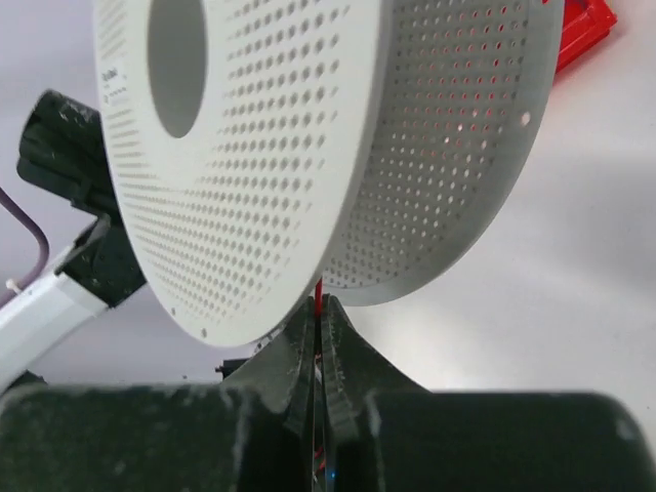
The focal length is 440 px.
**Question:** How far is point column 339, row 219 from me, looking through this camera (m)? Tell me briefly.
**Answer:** Depth: 0.093 m.

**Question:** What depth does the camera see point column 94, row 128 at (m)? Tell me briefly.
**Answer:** Roughly 0.324 m from the viewpoint.

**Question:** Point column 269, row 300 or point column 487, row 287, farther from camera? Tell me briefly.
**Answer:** Point column 487, row 287 is further away.

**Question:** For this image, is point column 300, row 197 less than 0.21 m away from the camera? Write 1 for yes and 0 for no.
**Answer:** 1

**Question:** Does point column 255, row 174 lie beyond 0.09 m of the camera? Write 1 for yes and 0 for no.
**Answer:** 1

